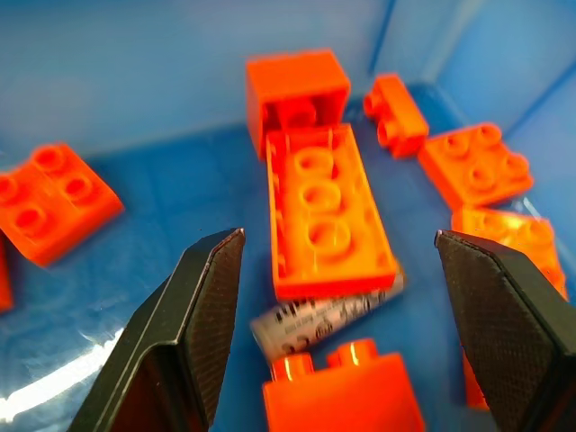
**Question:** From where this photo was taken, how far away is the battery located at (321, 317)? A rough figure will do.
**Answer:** 11 centimetres

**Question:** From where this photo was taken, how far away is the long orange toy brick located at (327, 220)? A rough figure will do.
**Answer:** 11 centimetres

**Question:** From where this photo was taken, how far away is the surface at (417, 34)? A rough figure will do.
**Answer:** 14 centimetres

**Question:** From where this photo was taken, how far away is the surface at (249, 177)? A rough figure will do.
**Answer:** 14 centimetres

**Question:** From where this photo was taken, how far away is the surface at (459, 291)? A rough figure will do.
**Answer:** 9 centimetres

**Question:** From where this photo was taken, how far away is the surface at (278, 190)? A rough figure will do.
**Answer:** 12 centimetres

